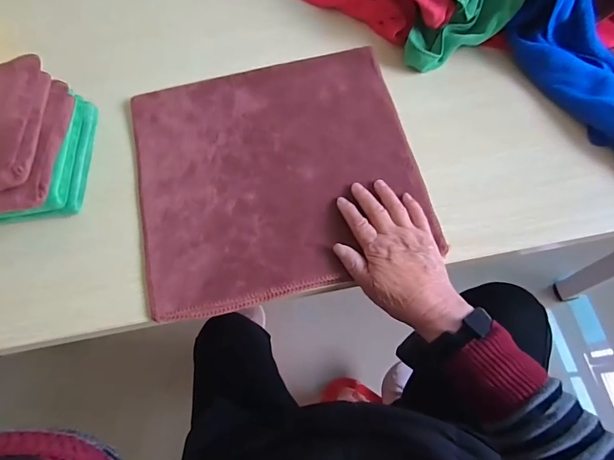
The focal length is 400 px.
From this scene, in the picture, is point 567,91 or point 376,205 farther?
point 567,91

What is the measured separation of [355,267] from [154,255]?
22.3cm

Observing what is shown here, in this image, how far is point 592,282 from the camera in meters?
1.068

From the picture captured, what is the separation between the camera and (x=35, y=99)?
17.14 inches

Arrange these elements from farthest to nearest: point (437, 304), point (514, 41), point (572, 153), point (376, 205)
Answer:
point (514, 41) → point (572, 153) → point (376, 205) → point (437, 304)

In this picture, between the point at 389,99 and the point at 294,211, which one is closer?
the point at 294,211

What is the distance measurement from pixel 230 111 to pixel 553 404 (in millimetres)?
467

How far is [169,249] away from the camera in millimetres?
443

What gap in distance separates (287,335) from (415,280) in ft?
2.804

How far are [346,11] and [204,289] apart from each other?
1.487 ft

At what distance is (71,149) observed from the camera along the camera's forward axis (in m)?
0.481

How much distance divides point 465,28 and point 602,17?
178mm

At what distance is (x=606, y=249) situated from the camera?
3.464ft

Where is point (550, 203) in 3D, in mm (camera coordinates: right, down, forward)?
(276, -30, 449)

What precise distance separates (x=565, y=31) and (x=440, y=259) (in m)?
0.345

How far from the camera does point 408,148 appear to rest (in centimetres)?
48.4

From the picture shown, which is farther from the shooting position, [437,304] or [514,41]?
[514,41]

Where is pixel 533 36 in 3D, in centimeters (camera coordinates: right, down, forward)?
(29.0, -24.8, 50.8)

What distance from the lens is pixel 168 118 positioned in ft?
1.712

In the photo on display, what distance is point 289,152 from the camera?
1.590 feet

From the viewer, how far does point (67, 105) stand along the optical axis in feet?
1.582

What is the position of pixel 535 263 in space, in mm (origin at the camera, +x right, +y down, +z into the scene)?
(706, 103, 1226)

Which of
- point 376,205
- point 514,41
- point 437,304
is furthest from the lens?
point 514,41
